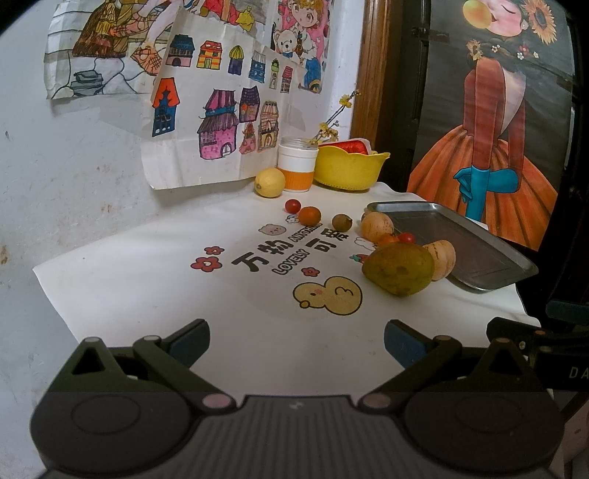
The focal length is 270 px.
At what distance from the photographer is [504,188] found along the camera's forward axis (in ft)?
2.395

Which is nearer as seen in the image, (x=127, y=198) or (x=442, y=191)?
(x=127, y=198)

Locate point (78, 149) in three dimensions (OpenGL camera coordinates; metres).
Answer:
(-0.236, 0.115, -0.206)

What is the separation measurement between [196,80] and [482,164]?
2.925ft

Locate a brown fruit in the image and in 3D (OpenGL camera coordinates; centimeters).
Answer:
(342,223), at (6.3, 4.5, -37.7)

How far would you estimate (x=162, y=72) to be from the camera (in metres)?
0.253

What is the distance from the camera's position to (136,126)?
0.860ft

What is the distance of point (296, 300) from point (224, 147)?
0.290 metres

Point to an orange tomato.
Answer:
(309, 215)

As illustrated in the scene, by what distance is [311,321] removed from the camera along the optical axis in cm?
21.0

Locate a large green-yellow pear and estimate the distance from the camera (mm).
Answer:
(399, 268), 232 mm

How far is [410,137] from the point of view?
32.46 inches

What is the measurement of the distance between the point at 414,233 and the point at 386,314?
0.238m

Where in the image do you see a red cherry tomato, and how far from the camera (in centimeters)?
(292, 204), 42.5 centimeters

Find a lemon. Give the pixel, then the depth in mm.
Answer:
(270,182), 471 mm

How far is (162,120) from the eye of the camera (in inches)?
11.45

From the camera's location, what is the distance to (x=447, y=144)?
773 mm

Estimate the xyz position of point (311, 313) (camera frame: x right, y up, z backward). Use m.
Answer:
(0.012, -0.047, -0.219)

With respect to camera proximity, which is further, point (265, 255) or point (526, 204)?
point (526, 204)

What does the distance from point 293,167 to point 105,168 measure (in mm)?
361

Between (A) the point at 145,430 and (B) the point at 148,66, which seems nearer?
(A) the point at 145,430

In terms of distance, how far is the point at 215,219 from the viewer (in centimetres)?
37.1

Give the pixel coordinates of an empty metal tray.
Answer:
(455, 243)
